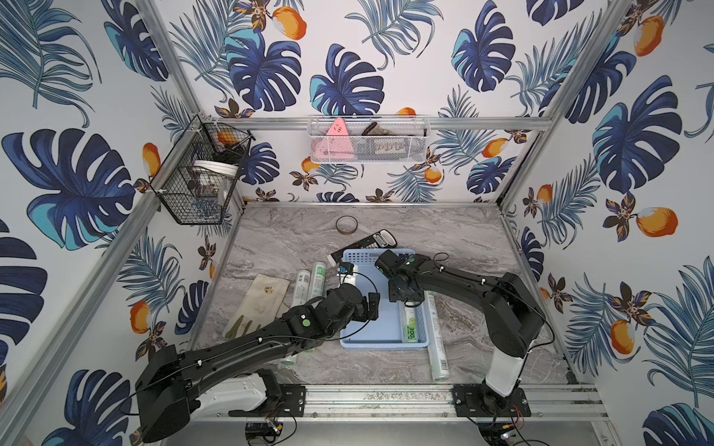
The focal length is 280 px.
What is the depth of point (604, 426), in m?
0.73
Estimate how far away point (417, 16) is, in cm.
74.0
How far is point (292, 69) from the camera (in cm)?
84.0
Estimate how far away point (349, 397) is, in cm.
77.2
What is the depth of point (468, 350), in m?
0.85
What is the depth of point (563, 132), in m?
0.93
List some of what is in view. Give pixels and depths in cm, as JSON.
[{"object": "white bowl in wire basket", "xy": [202, 170], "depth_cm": 79.4}, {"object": "aluminium front base rail", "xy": [562, 401], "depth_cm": 77.4}, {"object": "pink triangular item", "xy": [337, 145], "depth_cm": 88.6}, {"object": "brown item in mesh basket", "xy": [373, 129], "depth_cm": 91.6}, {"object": "aluminium corner frame post", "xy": [614, 16], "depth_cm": 71.2}]
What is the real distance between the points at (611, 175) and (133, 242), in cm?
120.2
